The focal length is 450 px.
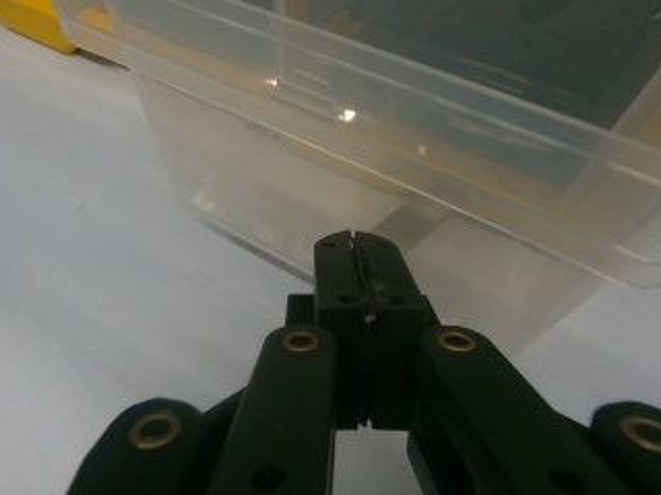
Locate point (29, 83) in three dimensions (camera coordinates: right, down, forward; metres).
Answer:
(-0.152, -0.083, 0.218)

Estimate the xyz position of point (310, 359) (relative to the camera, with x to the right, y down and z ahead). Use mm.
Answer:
(-3, 17, 68)

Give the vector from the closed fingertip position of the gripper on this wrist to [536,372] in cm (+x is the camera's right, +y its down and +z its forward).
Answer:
(6.5, 3.5, 4.0)

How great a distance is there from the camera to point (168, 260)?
166mm

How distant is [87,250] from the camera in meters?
0.166

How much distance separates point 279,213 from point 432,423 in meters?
0.088

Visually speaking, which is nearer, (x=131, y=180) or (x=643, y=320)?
(x=643, y=320)

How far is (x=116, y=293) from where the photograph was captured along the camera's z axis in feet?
0.514

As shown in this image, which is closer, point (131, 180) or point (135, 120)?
point (131, 180)

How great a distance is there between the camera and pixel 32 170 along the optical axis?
18.6 centimetres

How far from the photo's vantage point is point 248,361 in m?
0.147

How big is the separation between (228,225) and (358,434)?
0.087 meters

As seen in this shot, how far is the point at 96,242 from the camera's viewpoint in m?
0.168

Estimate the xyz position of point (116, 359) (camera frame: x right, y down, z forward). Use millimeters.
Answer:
(-70, 37, 144)

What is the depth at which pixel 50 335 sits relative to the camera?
5.77 inches

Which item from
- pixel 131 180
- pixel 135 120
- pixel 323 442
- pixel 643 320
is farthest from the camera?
pixel 135 120

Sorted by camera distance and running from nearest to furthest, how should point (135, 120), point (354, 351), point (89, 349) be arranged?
1. point (354, 351)
2. point (89, 349)
3. point (135, 120)

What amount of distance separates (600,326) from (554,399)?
0.114 feet

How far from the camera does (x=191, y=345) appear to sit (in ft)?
0.486

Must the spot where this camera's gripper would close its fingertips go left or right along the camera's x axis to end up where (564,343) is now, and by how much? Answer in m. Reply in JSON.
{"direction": "right", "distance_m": 0.078}

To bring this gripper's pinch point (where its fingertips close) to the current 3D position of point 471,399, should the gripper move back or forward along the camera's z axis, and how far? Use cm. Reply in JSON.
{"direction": "back", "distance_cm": 5.1}

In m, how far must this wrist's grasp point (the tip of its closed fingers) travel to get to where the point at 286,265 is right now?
0.059

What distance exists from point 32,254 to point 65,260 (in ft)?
0.044

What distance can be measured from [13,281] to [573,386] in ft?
0.648

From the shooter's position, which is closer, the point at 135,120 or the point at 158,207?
the point at 158,207

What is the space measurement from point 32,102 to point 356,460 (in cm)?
21.8

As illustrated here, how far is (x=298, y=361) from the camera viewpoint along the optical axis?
6.8cm
